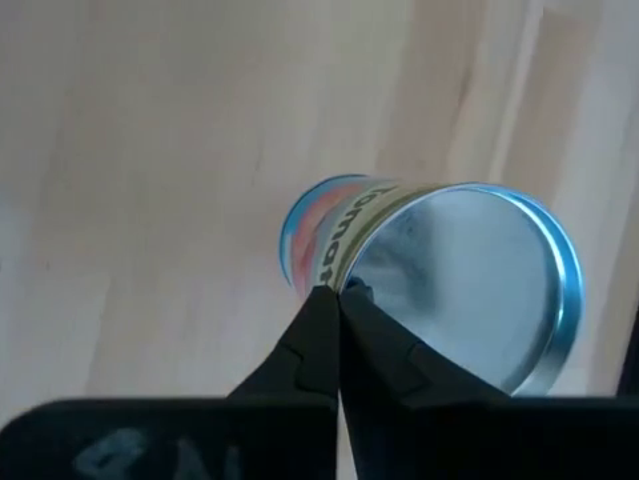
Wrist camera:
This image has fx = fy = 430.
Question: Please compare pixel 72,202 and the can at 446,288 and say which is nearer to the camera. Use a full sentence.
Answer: Of pixel 72,202 and the can at 446,288, the one in front from the camera's view is the can at 446,288.

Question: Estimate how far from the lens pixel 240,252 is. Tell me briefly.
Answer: The photo places pixel 240,252 at a depth of 0.261 meters.

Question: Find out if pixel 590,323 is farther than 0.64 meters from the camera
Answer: no

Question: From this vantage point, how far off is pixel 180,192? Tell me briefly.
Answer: Pixel 180,192 sits 0.249 meters from the camera.

